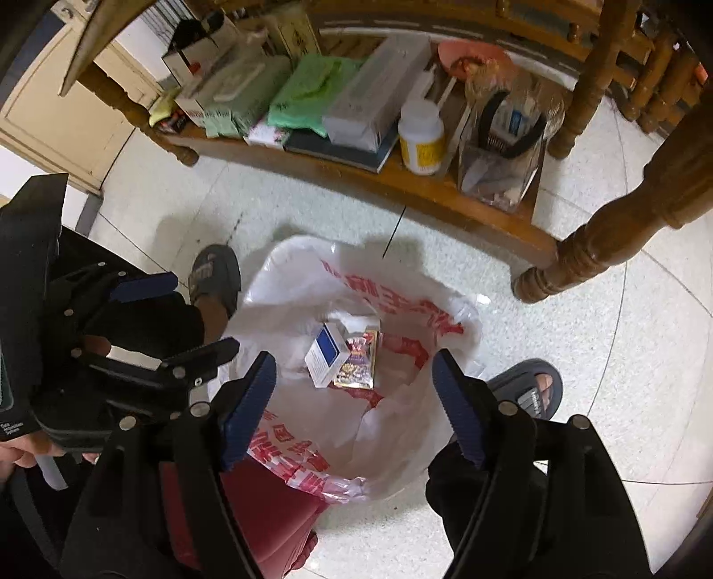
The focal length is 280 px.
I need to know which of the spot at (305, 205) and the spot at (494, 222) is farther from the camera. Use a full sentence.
Given the spot at (305, 205) and the spot at (494, 222), the farther one from the lens is the spot at (305, 205).
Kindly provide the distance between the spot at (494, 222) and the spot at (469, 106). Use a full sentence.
The spot at (494, 222) and the spot at (469, 106) are 179 mm apart.
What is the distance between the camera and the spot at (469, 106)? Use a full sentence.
From the lens, the spot at (469, 106) is about 295 mm away.
